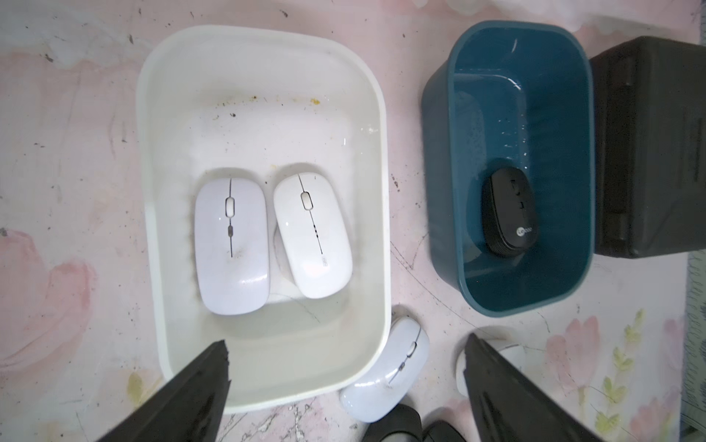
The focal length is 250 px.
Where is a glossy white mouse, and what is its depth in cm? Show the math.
Pixel: (231, 212)
Opposite edges: (227, 178), (235, 314)
Size in the image = √((235 - 227)² + (314 - 178)²) = 136 px
Physical size ≈ 11.0 cm
Distance from the camera = focal length × physical size / size in the image = 250 × 11.0 / 136 = 20.2 cm
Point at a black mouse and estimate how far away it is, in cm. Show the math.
Pixel: (508, 212)
Opposite edges: (502, 168), (514, 256)
Size in the image = √((514 - 502)² + (256 - 168)²) = 89 px
Physical size ≈ 9.3 cm
Distance from the camera = focal length × physical size / size in the image = 250 × 9.3 / 89 = 26.1 cm
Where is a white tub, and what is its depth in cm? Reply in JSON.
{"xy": [300, 93], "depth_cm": 23.1}
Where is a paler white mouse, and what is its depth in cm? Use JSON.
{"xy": [371, 396], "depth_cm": 24.7}
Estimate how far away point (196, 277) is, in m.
0.21
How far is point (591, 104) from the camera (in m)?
0.24
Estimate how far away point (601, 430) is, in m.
0.37
